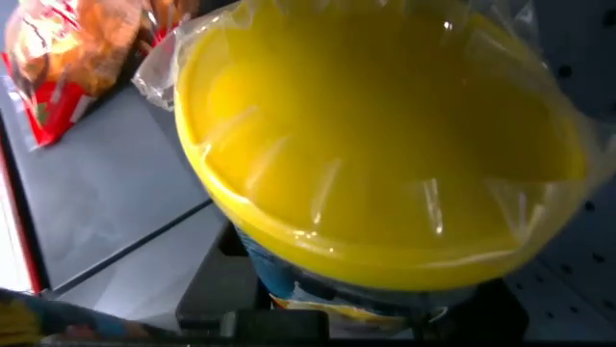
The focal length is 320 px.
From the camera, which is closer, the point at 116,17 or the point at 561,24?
the point at 561,24

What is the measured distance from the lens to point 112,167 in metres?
0.309

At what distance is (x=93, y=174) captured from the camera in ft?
0.997

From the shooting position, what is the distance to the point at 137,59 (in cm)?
35.6

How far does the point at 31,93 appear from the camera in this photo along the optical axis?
308 mm

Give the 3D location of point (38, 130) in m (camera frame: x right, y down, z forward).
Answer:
(-0.274, -0.046, 0.322)

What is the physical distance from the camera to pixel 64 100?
1.059 ft

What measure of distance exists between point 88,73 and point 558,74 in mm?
391

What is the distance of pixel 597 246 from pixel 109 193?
36.2cm

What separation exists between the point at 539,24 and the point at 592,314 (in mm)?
180

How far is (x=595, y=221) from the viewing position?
0.166m

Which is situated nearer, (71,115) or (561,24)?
(561,24)

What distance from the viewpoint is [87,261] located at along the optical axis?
258mm

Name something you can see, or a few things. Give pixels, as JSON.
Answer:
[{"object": "film-wrapped yellow plastic lid", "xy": [386, 145]}]

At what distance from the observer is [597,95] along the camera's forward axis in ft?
0.451

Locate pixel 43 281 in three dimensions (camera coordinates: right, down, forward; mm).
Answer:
(-209, 85, 252)

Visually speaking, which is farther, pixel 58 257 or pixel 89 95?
pixel 89 95

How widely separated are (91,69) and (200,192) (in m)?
0.178
